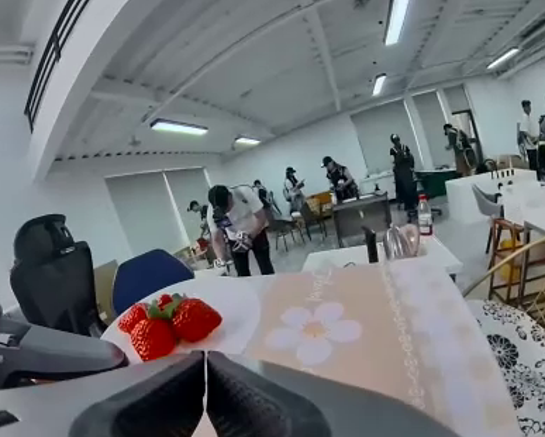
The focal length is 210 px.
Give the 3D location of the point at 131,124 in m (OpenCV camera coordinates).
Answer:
(-2.004, -1.505, 2.636)

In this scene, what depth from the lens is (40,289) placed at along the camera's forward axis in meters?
0.407

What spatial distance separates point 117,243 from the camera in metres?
2.988

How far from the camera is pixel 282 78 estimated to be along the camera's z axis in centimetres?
329.9

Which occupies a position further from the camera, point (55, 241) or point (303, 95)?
point (303, 95)

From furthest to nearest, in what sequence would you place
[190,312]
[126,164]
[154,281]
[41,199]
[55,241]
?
[126,164] > [41,199] > [154,281] > [55,241] > [190,312]

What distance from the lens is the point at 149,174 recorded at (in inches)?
155.27

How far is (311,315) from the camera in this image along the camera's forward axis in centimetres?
43.0

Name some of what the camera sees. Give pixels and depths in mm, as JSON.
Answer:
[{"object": "plate", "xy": [230, 316], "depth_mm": 146}]

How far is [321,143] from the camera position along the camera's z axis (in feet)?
17.616

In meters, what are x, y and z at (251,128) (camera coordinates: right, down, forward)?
(-0.398, -1.998, 4.673)

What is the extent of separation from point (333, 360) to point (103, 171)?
4.220m

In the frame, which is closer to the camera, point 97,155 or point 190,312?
point 190,312

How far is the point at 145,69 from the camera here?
5.911ft

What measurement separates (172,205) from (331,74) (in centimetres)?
397.1

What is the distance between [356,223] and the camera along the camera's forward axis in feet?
10.608

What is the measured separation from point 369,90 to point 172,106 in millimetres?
4238

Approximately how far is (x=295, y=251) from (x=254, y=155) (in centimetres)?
287.3
